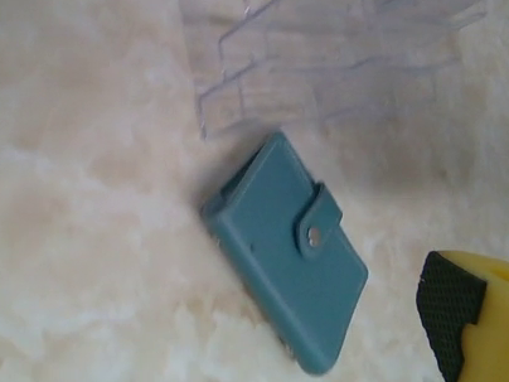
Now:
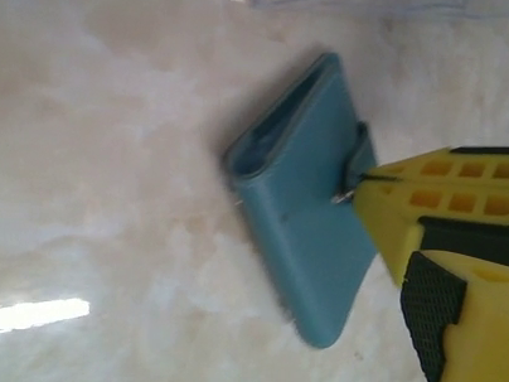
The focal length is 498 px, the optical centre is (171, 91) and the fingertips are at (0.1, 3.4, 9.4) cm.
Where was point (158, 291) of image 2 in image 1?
[174, 364]
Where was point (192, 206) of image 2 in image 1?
[189, 291]
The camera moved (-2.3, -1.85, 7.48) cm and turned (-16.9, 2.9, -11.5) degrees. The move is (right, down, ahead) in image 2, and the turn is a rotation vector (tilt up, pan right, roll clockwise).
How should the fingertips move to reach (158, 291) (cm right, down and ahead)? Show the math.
Match in image 1: (174, 364)
Lens distortion: small
Without the rotation = (174, 364) rotated by (16.9, -2.9, 11.5) degrees = (115, 190)
Shift in y = 190 - 291 = -101 px
Pixels from centre = 190 - 91 = 99 px
Depth = (focal length * move down - pixels from centre * move ahead) / shift = (498 * (-1.85) - 99 * 7.48) / (-101) = (-921.3 - 740.52) / (-101) = -1661.82 / (-101) = 16.5 cm
Right of the camera = (x - centre x) * depth / focal length = (158 - 171) * 16.5 / 498 = -0.4 cm
Down from the camera = (y - centre y) * depth / focal length = (291 - 91) * 16.5 / 498 = 6.6 cm
Offset = (right, down, depth) - fingertips = (-0.4, 6.6, 16.5) - (0.1, 3.4, 9.4) = (-0.5, 3.2, 7.1) cm
Between the fingers? no
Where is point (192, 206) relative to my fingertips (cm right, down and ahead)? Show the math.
Match in image 1: (189, 291)
Lens distortion: small
Without the rotation = (189, 291) rotated by (16.9, -2.9, 11.5) degrees = (140, 133)
Shift in y = 133 - 206 = -73 px
Pixels from centre = 133 - 91 = 42 px
Depth = (focal length * move down - pixels from centre * move ahead) / shift = (498 * (-1.85) - 42 * 7.48) / (-73) = (-921.3 - 314.16) / (-73) = -1235.46 / (-73) = 16.9 cm
Right of the camera = (x - centre x) * depth / focal length = (192 - 171) * 16.9 / 498 = 0.7 cm
Down from the camera = (y - centre y) * depth / focal length = (206 - 91) * 16.9 / 498 = 3.9 cm
Offset = (right, down, depth) - fingertips = (0.7, 3.9, 16.9) - (0.1, 3.4, 9.4) = (0.6, 0.5, 7.5) cm
Between the fingers? no
